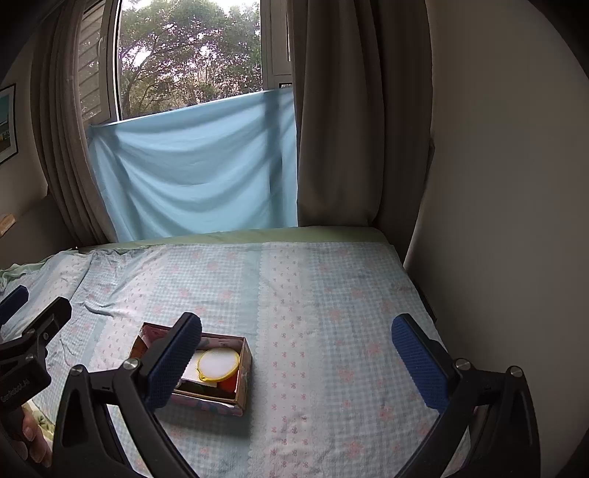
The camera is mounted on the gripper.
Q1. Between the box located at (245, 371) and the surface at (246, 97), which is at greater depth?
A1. surface at (246, 97)

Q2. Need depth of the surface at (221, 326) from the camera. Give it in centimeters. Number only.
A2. 64.5

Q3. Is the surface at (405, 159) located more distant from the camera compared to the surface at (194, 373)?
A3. yes

